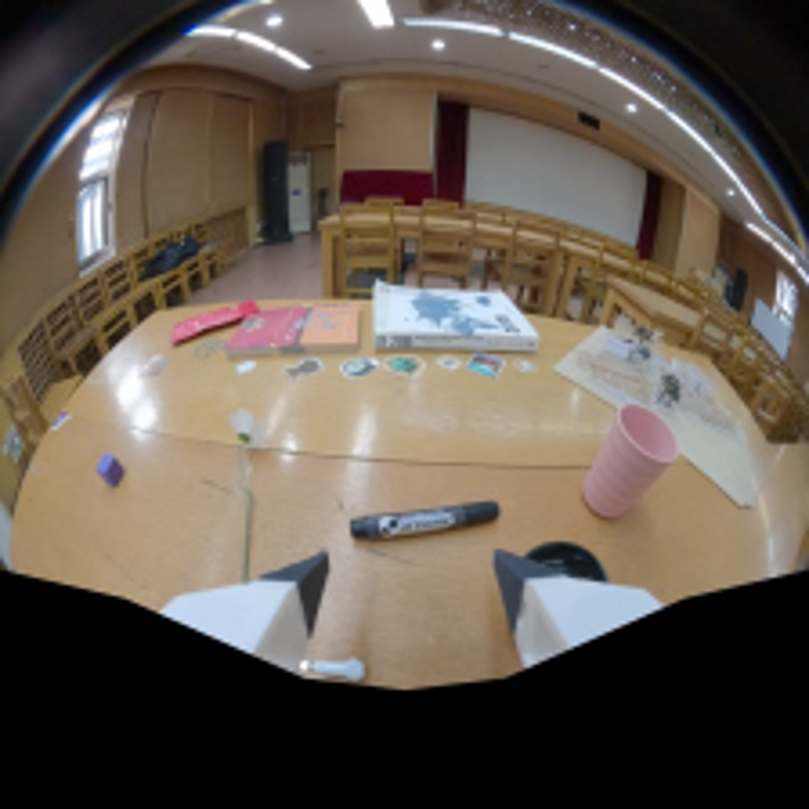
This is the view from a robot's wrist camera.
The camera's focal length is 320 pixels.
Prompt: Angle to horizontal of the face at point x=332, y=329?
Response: 2 degrees

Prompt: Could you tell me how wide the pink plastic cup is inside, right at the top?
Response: 7.4 cm

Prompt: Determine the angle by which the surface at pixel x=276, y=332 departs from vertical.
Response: 89 degrees

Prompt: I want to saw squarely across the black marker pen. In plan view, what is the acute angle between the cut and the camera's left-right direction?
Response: 78 degrees

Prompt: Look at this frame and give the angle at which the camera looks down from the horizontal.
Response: 40 degrees

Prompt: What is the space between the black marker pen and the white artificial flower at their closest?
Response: 14.4 cm

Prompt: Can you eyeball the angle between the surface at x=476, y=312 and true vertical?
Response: 89 degrees

